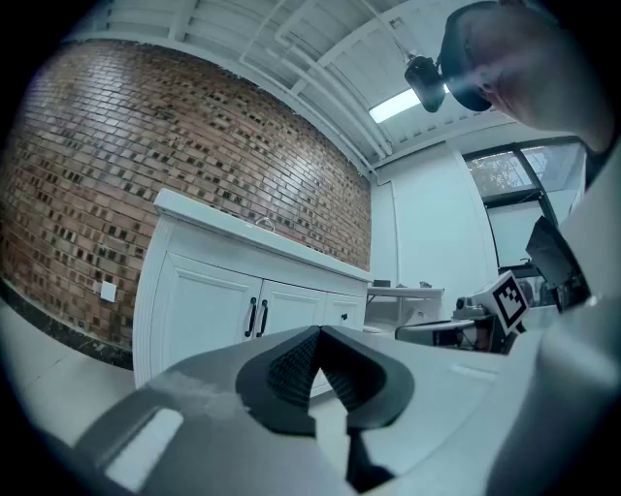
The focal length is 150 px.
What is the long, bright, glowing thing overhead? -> A ceiling light
What depth does the camera see the handles at <252, 318> at (m)? Reply in plain English. -> The depth at the handles at <252, 318> is 0.41 meters.
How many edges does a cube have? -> A cube has 12 edges.
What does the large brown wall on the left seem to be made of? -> Bricks
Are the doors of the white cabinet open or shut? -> The cabinet doors are shut.
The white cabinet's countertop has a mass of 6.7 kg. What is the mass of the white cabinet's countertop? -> The countertop has a mass of 6.7 kg.
